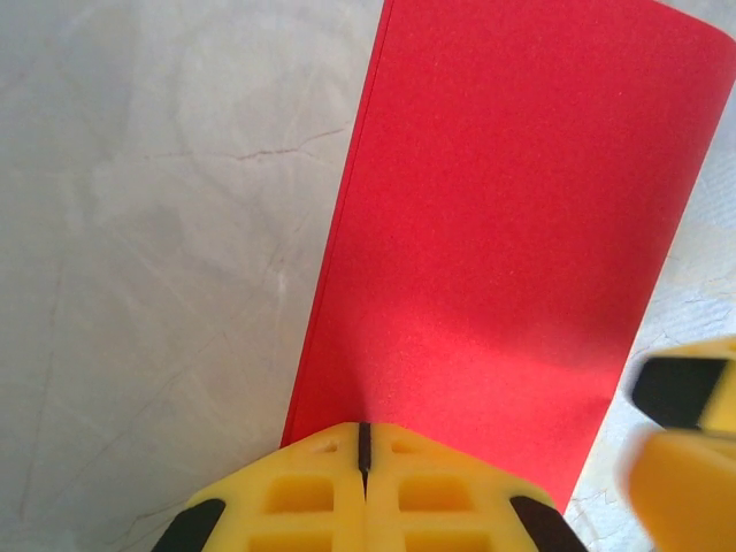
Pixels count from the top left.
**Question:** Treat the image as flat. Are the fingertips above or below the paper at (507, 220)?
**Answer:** below

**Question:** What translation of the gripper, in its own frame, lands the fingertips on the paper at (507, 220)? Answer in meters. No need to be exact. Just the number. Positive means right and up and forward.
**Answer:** +0.03, +0.04, +0.02

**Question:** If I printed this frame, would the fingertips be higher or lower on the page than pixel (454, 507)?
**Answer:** higher

